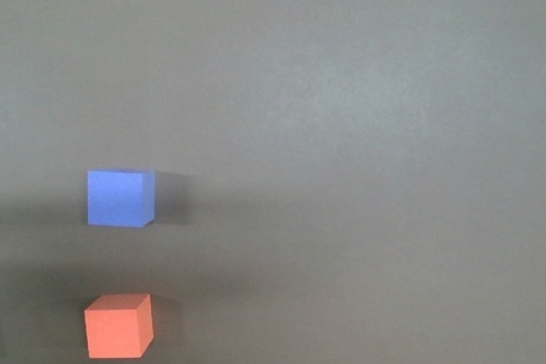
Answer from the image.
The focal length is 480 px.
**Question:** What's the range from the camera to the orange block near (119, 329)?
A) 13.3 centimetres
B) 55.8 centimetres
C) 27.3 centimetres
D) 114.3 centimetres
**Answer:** B

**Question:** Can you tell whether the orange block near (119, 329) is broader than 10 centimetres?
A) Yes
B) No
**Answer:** B

